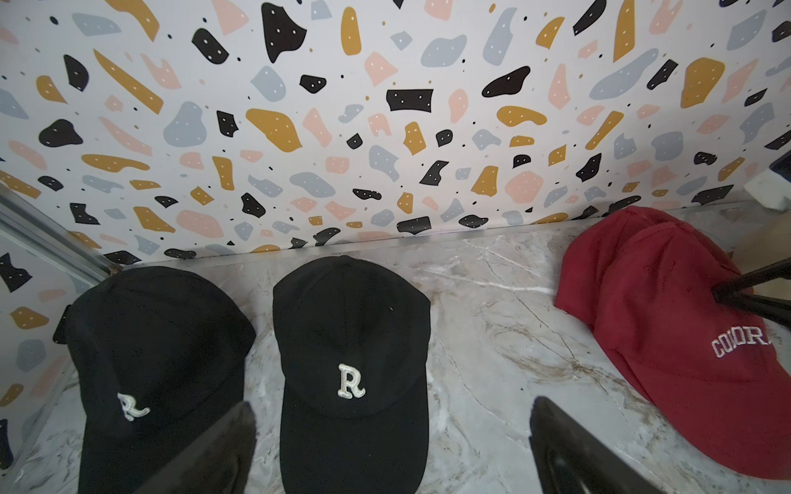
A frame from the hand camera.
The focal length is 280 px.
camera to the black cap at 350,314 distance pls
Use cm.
27.4
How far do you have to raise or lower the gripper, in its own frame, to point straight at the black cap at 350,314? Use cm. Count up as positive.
-8.4
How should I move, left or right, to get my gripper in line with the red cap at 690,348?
right
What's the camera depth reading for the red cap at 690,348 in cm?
27.0
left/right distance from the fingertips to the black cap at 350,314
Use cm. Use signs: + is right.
-4.0
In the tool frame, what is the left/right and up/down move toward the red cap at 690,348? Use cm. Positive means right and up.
29.6, -10.9
